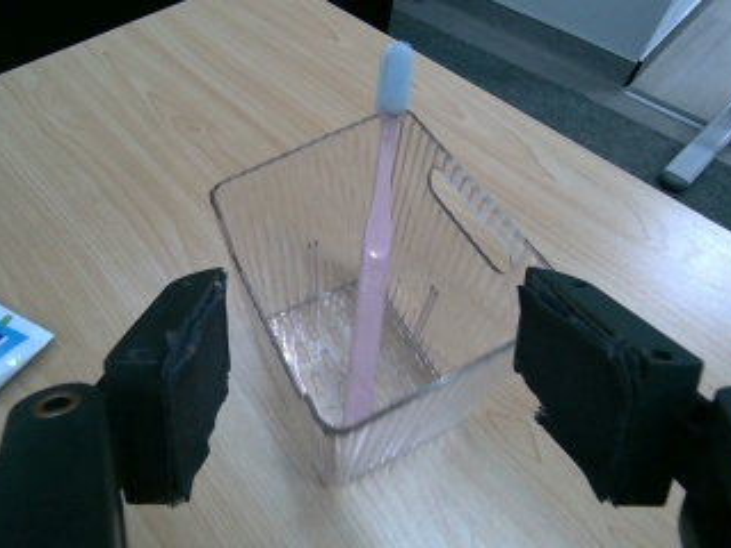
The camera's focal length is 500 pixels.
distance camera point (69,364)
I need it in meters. 0.25 m
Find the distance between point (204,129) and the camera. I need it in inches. 14 in
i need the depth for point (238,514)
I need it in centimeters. 22 cm
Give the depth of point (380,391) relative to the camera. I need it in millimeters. 255 mm
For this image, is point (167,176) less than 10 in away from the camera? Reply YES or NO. NO
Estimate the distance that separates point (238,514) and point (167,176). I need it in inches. 9 in
